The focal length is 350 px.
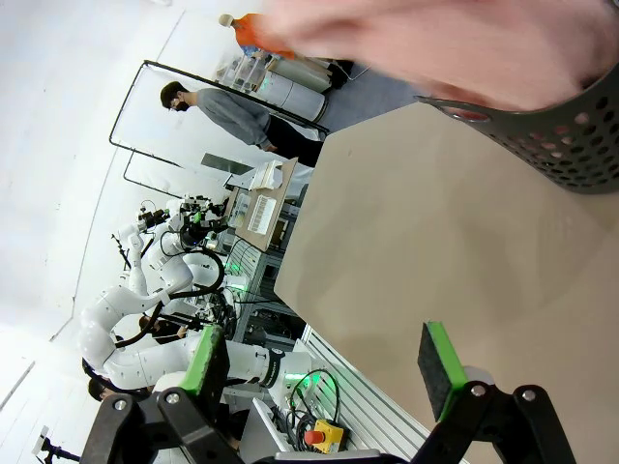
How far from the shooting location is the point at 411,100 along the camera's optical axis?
98.64 inches

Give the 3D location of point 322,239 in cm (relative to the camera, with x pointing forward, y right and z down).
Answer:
(99.2, 3.4, 0.3)

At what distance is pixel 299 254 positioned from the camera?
3.651 feet

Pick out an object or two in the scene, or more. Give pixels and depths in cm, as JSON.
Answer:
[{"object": "printed sheets", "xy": [259, 205], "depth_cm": 243.4}]

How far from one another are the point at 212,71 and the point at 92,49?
5.015 ft

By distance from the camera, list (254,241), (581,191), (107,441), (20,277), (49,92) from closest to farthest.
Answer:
1. (107,441)
2. (581,191)
3. (254,241)
4. (49,92)
5. (20,277)

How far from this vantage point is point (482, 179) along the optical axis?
51.6cm

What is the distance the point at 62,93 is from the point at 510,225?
446.2 cm

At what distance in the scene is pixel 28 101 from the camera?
9.678ft

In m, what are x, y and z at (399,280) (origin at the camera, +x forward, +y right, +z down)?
(0.630, 0.165, 0.079)

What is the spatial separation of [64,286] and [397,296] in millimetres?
4389

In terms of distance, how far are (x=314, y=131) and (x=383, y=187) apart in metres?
3.267

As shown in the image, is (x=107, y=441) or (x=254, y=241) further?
(x=254, y=241)

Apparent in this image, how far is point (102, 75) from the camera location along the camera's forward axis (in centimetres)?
321.9

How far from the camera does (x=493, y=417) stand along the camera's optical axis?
0.098 meters

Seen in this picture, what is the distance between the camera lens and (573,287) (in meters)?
0.324

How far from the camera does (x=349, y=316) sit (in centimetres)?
74.1

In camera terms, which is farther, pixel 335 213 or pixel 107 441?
pixel 335 213
